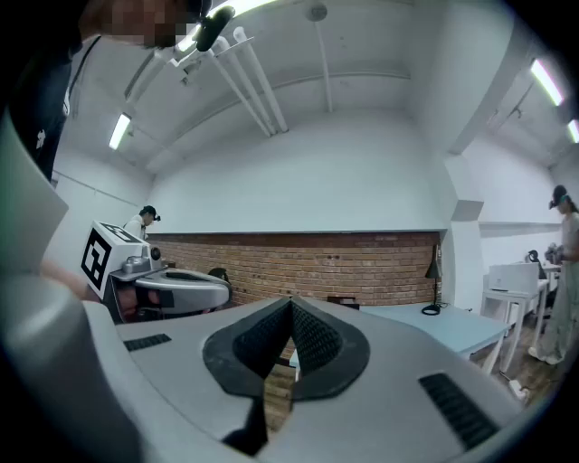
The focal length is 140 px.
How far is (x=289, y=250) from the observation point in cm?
137.1

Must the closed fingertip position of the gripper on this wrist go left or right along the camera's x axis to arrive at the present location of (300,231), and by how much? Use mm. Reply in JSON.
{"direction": "right", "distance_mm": 94}

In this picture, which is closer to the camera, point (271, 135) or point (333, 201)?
point (333, 201)

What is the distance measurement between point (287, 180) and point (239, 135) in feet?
4.450

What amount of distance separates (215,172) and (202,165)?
513 millimetres

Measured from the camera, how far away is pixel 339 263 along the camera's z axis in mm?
1208

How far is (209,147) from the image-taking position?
2030mm

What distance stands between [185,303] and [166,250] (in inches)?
116.88

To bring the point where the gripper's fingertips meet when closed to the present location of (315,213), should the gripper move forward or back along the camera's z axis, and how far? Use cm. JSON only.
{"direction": "forward", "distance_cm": 112.4}

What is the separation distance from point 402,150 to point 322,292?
171.2cm

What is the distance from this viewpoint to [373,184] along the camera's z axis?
3.715 ft

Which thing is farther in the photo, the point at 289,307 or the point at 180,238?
the point at 180,238

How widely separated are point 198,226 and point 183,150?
1980mm

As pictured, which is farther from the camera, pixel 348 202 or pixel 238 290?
pixel 238 290

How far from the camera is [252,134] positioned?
174.5 cm

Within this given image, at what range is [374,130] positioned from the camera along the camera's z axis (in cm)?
122.8

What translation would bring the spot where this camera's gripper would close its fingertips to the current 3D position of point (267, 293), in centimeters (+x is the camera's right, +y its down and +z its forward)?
(-24.5, 61.4, 122.9)

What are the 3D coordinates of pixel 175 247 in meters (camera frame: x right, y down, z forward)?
(-2.024, 0.300, 1.927)

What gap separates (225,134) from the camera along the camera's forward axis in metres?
1.931

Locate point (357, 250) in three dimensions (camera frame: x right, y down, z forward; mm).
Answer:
(623, 195, 1186)

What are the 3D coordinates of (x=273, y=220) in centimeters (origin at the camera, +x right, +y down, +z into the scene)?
(-17.6, -9.9, 133.5)

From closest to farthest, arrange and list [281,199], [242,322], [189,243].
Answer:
[242,322] < [281,199] < [189,243]

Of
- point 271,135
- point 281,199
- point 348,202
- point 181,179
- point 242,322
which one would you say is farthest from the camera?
point 181,179

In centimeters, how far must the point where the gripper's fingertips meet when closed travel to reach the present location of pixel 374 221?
121.7

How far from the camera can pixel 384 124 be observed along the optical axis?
1.206m

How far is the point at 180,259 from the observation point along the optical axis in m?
1.831

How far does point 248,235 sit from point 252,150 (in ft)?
3.784
